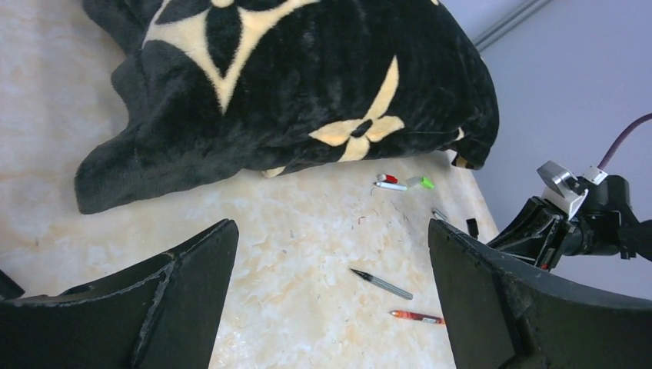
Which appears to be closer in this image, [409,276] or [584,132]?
[409,276]

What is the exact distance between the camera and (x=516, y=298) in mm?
78

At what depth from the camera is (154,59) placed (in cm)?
25.2

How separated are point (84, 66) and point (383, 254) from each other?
434 mm

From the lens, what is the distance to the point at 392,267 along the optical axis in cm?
50.5

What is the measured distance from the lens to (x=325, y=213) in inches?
18.22

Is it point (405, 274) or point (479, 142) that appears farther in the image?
point (479, 142)

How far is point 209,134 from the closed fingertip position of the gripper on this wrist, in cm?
15.2

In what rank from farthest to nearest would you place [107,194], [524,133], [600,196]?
[524,133]
[600,196]
[107,194]

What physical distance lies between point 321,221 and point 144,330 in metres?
0.376

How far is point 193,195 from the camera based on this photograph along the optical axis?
35.1cm

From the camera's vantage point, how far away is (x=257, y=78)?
266mm

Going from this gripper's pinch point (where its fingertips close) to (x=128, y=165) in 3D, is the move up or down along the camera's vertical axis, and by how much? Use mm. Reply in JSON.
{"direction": "up", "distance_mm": 33}

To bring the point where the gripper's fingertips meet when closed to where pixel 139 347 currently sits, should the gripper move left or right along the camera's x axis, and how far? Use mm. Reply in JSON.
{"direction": "left", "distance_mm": 43}

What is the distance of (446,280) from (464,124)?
46.6 cm

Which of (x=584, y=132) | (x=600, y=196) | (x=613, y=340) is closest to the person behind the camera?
(x=613, y=340)

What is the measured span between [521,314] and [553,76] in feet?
2.944

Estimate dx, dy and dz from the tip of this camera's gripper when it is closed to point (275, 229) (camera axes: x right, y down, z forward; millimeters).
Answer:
(-67, 35, 250)

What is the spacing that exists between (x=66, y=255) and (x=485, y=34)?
97.7cm

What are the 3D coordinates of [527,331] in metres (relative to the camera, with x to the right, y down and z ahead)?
(0.044, 0.033, 0.073)

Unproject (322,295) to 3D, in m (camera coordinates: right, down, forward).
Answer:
(-0.011, 0.135, 0.402)

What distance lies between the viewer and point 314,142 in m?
0.360

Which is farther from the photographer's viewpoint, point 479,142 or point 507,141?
point 507,141

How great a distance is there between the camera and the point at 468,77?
0.511 metres

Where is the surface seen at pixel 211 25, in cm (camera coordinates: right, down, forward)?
(-9.0, -11.8, 24.5)

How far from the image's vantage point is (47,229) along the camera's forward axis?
0.858 ft

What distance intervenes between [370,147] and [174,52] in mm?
240
